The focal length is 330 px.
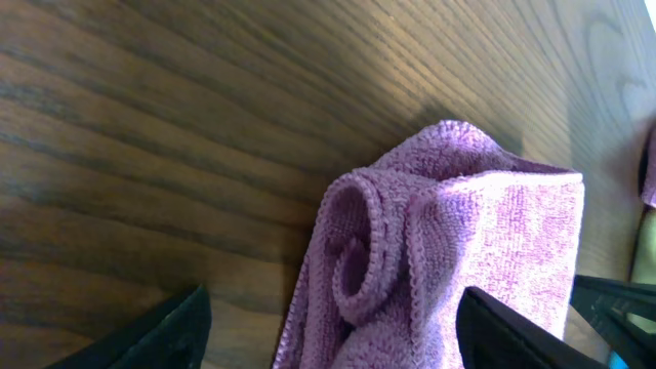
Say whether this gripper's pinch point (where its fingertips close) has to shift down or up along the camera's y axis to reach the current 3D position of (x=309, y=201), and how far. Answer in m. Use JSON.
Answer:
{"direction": "up", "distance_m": 0.028}

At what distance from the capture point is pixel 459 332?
93 millimetres

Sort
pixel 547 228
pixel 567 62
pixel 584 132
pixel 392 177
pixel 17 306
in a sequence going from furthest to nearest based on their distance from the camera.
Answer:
1. pixel 584 132
2. pixel 567 62
3. pixel 547 228
4. pixel 392 177
5. pixel 17 306

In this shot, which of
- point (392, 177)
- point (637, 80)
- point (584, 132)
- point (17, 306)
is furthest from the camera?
point (637, 80)

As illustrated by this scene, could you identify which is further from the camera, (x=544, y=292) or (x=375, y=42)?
(x=544, y=292)

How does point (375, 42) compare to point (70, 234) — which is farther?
point (375, 42)

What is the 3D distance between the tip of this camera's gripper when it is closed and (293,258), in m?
0.026

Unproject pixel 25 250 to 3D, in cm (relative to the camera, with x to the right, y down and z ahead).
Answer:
(-6.9, 1.5, 7.5)

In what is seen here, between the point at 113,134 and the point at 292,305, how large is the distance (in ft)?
0.250

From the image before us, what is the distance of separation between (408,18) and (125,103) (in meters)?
0.114

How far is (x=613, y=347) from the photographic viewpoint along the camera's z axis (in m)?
0.195

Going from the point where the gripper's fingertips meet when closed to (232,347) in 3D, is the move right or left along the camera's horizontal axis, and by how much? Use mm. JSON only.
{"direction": "left", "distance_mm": 31}

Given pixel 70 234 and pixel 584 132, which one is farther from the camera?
pixel 584 132

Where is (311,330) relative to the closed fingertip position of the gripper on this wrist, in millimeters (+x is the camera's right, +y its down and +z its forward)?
(-6, 15, 15)

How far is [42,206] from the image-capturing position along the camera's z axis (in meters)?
0.076

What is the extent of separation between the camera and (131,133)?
0.279 ft

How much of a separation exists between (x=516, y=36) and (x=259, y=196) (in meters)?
0.183

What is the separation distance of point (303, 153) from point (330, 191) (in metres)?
0.017

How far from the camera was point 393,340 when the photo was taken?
0.310ft

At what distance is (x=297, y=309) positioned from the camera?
116mm

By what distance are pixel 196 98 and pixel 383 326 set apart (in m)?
0.084

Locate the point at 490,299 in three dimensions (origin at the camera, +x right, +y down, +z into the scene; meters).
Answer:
(0.040, 0.028, 0.082)

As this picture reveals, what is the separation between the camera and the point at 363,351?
0.094 meters

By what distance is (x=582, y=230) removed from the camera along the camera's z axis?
0.296 m

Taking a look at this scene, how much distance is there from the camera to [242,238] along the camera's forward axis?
4.15 inches

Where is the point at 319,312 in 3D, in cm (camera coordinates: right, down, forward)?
(-0.4, 4.2, 10.9)
